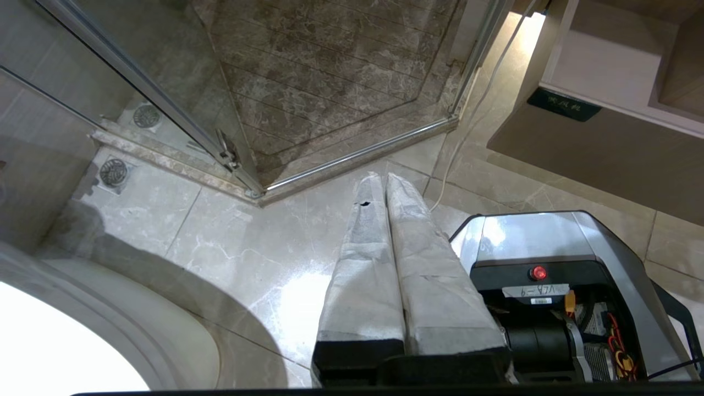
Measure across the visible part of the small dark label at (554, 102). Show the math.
True size ≈ 9.5 cm
Opposite edges: (531, 95), (594, 115)
Apparent size = sqrt((594 - 531)^2 + (115 - 95)^2) = 66 px
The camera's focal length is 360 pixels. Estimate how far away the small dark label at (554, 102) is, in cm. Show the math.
Depth = focal length * true size / apparent size = 360 * 9.5 / 66 = 51.8 cm
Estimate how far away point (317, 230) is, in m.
0.93
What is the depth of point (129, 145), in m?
1.00
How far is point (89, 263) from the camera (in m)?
0.89
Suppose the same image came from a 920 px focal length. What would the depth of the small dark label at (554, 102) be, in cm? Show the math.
Depth = focal length * true size / apparent size = 920 * 9.5 / 66 = 132.4 cm
